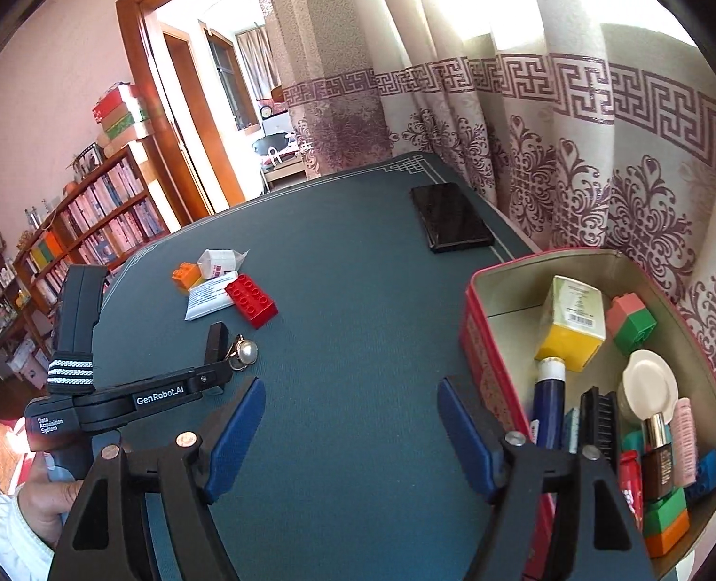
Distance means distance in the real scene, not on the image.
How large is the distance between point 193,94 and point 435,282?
247.4 centimetres

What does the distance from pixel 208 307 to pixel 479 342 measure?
29.6 centimetres

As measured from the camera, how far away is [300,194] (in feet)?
1.75

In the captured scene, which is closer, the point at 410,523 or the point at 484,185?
the point at 410,523

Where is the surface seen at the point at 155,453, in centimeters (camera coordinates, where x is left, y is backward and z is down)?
(6.2, -6.1, 4.9)

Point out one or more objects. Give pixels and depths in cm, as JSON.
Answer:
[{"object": "black phone", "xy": [450, 217], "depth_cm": 34.8}, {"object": "red tin", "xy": [488, 360], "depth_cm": 15.7}]

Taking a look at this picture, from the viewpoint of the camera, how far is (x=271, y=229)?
0.45 metres

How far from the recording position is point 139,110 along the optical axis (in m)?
0.90

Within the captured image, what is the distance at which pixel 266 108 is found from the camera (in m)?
3.92

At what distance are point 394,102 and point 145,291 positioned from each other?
0.59m

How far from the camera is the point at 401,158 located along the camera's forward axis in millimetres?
555

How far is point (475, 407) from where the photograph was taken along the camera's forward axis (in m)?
0.09

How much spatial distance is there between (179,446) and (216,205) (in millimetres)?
1690

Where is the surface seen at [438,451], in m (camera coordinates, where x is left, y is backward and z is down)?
(-0.055, -0.165, 0.106)

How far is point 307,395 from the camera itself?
22.0 cm

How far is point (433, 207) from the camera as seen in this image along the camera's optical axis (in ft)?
1.22

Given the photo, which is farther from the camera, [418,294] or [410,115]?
[410,115]

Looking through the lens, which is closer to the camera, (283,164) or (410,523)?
(410,523)
